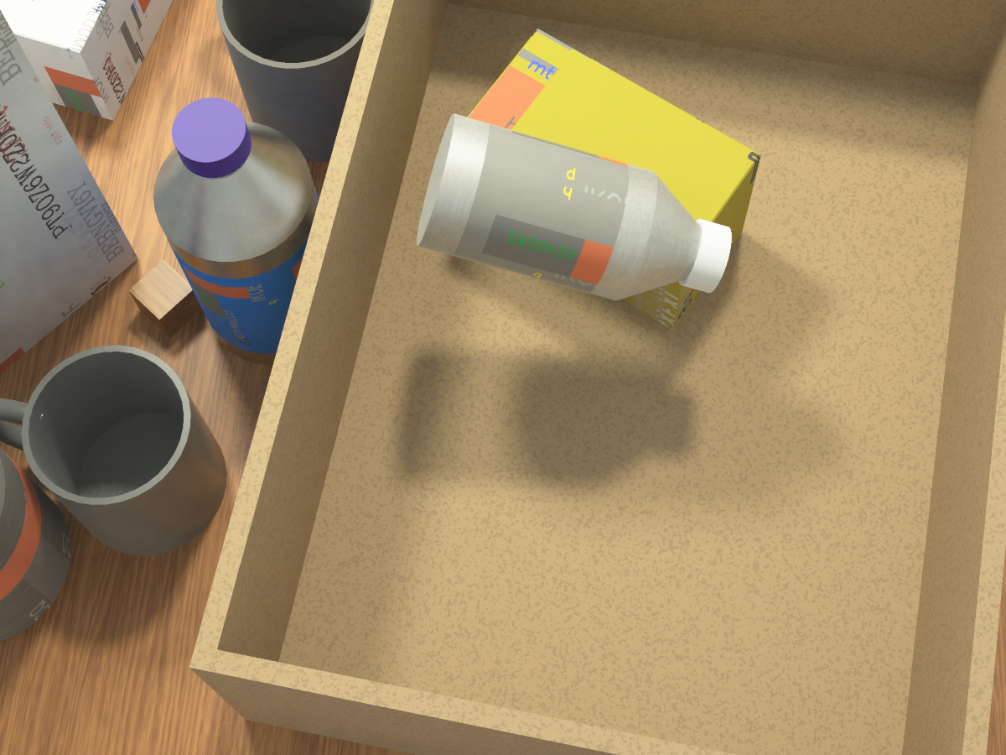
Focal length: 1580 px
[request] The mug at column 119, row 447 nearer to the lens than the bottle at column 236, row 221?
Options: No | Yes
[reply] No
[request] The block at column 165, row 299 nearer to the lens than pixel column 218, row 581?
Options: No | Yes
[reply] No
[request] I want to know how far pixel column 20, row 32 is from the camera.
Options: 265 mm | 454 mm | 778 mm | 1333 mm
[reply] 778 mm
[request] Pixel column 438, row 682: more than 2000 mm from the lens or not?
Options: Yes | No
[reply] No
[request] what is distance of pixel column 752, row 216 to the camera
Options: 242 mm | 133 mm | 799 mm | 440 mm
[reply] 799 mm
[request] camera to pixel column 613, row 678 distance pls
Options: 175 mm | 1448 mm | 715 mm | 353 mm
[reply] 715 mm
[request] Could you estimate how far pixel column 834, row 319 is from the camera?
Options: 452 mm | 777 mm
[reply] 777 mm
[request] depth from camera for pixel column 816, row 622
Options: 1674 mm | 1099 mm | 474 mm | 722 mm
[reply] 722 mm
